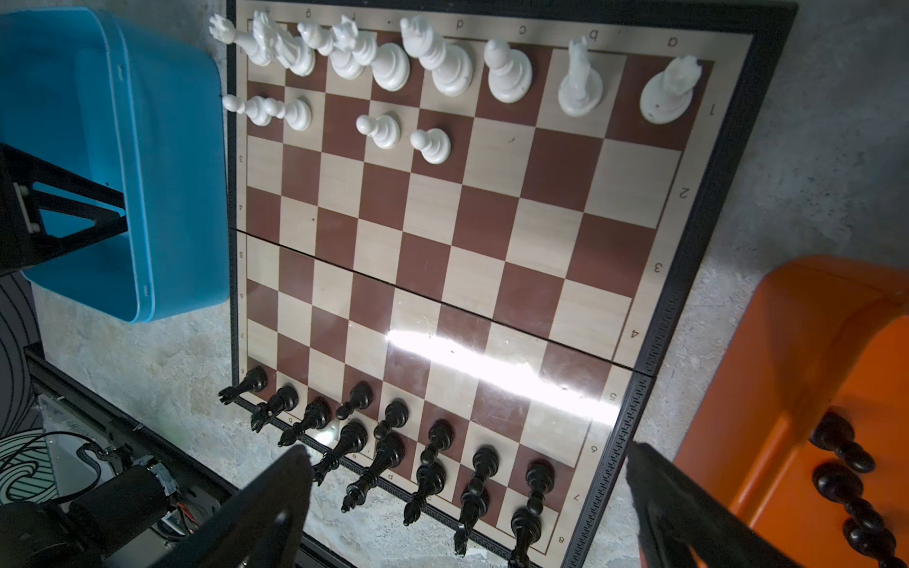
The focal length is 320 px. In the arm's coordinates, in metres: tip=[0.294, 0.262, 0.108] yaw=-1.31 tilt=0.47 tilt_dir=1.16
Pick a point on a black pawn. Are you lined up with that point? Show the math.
Black pawn: at (317, 415)
Spot straight below the gripper: (521, 351)
Gap right in the picture ≈ -0.142 m
Gap up in the picture ≈ -0.063 m
Picture right, in the arm's axes = (cos(yaw), sin(yaw)) = (cos(-1.31), sin(-1.31)) = (0.258, -0.966)
Picture up, in the arm's axes = (-sin(yaw), cos(yaw)) = (0.966, 0.258)
Move = gap right × picture right + gap up × picture up = -0.142 × (0.258, -0.966) + (-0.063) × (0.966, 0.258) = (-0.097, 0.121) m
Goal = tip + move = (0.294, 0.262) + (-0.097, 0.121) = (0.197, 0.383) m
Length of the move = √((-0.097)² + 0.121²) = 0.155 m
Lined up (within 0.02 m)? 0.155 ≥ 0.02, so no
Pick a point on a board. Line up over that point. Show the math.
Board: at (481, 282)
Spot straight below the gripper: (521, 351)
Gap right in the picture ≈ -0.022 m
Gap up in the picture ≈ 0.033 m
Picture right, in the arm's axes = (cos(yaw), sin(yaw)) = (cos(-1.31), sin(-1.31)) = (0.258, -0.966)
Picture up, in the arm's axes = (-sin(yaw), cos(yaw)) = (0.966, 0.258)
Move = gap right × picture right + gap up × picture up = -0.022 × (0.258, -0.966) + 0.033 × (0.966, 0.258) = (0.026, 0.030) m
Goal = tip + move = (0.294, 0.262) + (0.026, 0.030) = (0.320, 0.292) m
Length of the move = √(0.026² + 0.030²) = 0.040 m
Lined up before moving (within 0.02 m)? 0.040 ≥ 0.02, so no
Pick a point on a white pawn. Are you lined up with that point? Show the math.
White pawn: at (506, 62)
Spot straight below the gripper: (521, 351)
Gap right in the picture ≈ -0.004 m
Gap up in the picture ≈ 0.122 m
Picture right, in the arm's axes = (cos(yaw), sin(yaw)) = (cos(-1.31), sin(-1.31)) = (0.258, -0.966)
Picture up, in the arm's axes = (-sin(yaw), cos(yaw)) = (0.966, 0.258)
Move = gap right × picture right + gap up × picture up = -0.004 × (0.258, -0.966) + 0.122 × (0.966, 0.258) = (0.117, 0.035) m
Goal = tip + move = (0.294, 0.262) + (0.117, 0.035) = (0.411, 0.297) m
Length of the move = √(0.117² + 0.035²) = 0.122 m
Lined up (within 0.02 m)? 0.122 ≥ 0.02, so no
